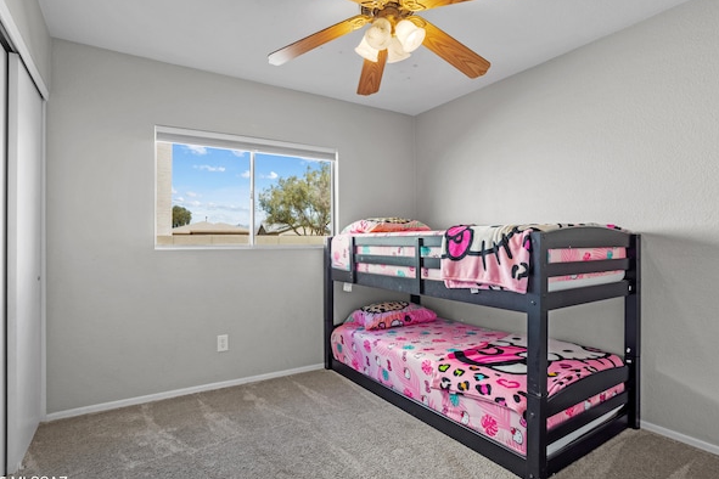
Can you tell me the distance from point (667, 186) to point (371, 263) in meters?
1.80

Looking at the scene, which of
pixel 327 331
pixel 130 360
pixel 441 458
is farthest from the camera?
pixel 327 331

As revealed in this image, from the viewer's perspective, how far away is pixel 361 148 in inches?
145

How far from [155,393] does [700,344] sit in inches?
130

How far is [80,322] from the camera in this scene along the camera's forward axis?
2.49m

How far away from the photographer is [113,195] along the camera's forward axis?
2.61 m

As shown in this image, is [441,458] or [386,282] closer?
[441,458]

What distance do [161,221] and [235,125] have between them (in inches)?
35.9

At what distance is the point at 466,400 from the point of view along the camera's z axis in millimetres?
2080

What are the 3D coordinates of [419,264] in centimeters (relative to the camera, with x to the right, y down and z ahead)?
(36, 15, 244)

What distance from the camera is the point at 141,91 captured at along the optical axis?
106 inches

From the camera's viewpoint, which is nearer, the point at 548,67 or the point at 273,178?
the point at 548,67

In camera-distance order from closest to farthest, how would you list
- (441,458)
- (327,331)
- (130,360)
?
(441,458) < (130,360) < (327,331)

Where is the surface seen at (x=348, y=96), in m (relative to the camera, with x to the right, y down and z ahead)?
(-0.10, -1.24, 3.46)

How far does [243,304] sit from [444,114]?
7.90 ft

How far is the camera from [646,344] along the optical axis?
233 cm

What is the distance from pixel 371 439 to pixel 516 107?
251 cm

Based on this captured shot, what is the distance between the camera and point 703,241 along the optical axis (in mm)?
2110

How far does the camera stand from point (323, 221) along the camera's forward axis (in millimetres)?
3591

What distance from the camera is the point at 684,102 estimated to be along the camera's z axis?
2.18 meters

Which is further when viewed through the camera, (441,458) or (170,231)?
(170,231)

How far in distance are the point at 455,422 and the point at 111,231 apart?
2439mm

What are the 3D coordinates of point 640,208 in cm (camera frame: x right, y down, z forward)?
(163, -18, 235)
